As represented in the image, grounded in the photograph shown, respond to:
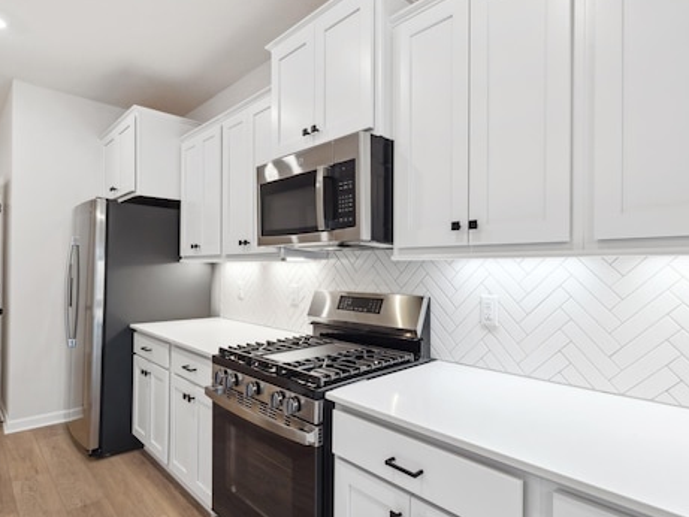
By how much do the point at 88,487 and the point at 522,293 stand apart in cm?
282

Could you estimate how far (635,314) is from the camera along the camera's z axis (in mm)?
1323

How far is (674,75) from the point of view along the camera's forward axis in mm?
1031

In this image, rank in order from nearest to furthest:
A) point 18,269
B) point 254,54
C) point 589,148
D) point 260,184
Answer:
1. point 589,148
2. point 260,184
3. point 254,54
4. point 18,269

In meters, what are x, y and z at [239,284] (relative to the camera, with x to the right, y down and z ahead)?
(-0.81, 0.21, 3.45)

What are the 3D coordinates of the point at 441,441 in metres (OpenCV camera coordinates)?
(0.27, 0.51, 1.14)

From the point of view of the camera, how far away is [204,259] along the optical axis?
3.25m

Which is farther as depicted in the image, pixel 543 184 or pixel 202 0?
pixel 202 0

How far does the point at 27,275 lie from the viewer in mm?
3777

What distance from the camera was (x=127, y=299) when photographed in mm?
3242

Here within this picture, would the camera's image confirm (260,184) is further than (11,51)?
No

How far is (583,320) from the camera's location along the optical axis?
144cm

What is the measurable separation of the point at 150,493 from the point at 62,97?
3.34m

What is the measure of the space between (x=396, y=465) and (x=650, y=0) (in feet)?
4.75

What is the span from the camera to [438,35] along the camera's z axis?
160cm

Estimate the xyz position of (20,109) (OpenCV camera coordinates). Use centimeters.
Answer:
(-261, -120, 377)

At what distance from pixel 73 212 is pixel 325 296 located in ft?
8.78

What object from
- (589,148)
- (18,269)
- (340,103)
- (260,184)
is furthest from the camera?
(18,269)

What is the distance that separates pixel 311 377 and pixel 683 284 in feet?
4.13

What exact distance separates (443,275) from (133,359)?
2.48m

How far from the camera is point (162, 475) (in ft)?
9.34

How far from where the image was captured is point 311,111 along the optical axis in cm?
204
